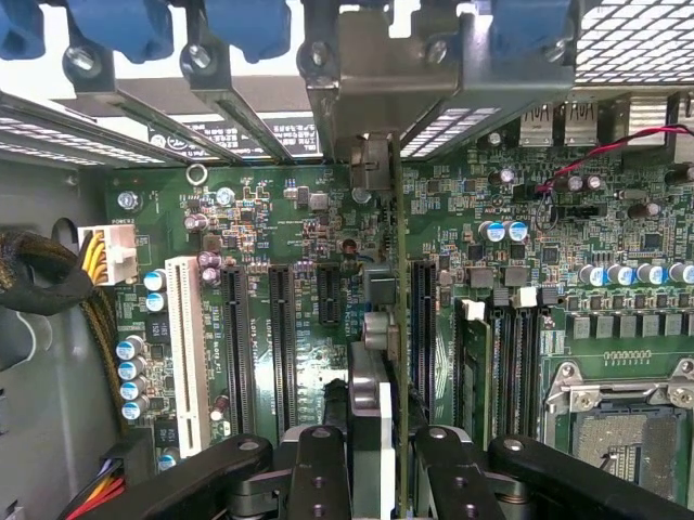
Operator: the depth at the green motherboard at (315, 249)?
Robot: 186 mm
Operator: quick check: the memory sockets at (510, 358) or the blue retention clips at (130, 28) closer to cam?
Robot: the blue retention clips
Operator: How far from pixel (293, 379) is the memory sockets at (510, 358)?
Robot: 97 mm
